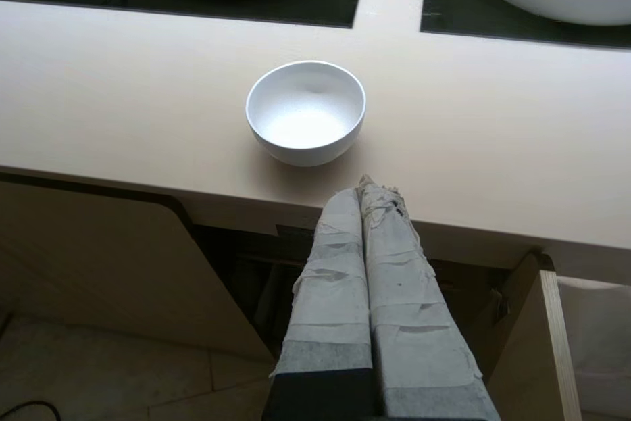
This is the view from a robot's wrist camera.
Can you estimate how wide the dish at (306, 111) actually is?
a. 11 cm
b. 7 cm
a
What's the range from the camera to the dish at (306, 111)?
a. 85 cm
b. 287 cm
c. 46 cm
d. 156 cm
c
